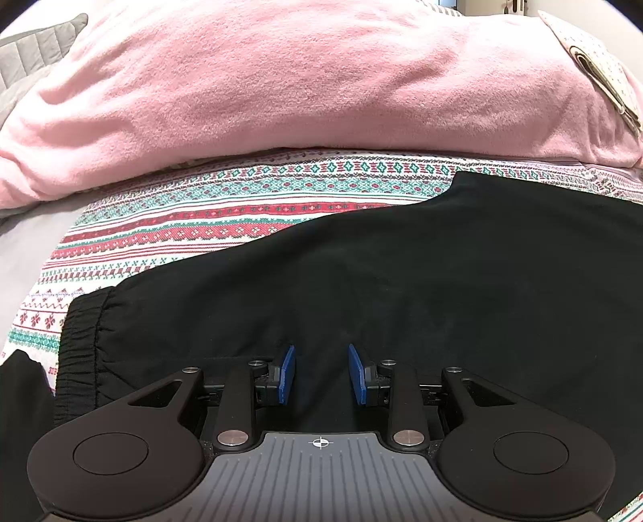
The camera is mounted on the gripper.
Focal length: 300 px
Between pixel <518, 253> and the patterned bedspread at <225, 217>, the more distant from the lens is the patterned bedspread at <225, 217>.
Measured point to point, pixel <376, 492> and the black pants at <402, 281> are 14.5 centimeters apart.
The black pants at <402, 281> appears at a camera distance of 18.1 centimeters.
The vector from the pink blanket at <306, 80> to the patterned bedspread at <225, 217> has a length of 16.6 centimeters.
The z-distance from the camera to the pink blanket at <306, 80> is 26.4 centimeters.
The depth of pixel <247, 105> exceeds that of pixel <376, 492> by 22.9 centimeters.
